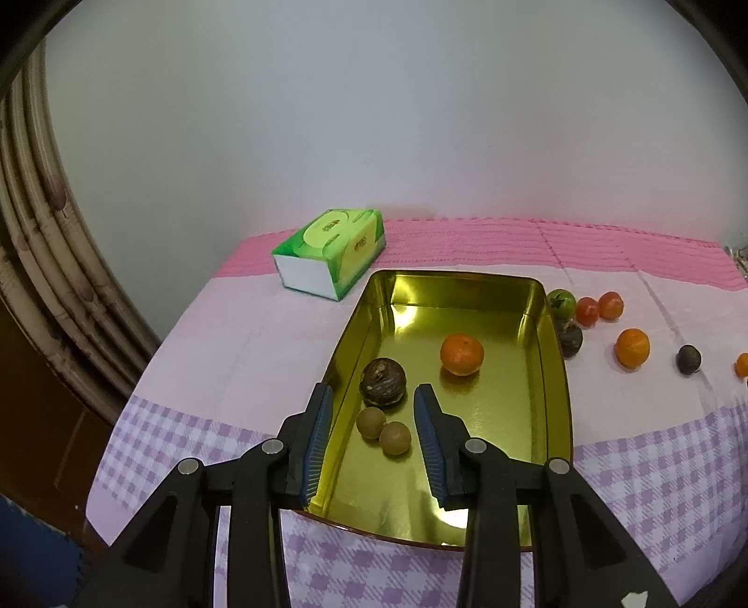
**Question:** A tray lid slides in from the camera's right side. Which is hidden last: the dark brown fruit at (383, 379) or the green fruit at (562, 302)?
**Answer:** The dark brown fruit

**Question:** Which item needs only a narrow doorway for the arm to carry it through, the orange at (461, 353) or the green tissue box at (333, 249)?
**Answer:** The orange

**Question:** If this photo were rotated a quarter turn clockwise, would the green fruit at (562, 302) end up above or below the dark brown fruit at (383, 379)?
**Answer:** Below

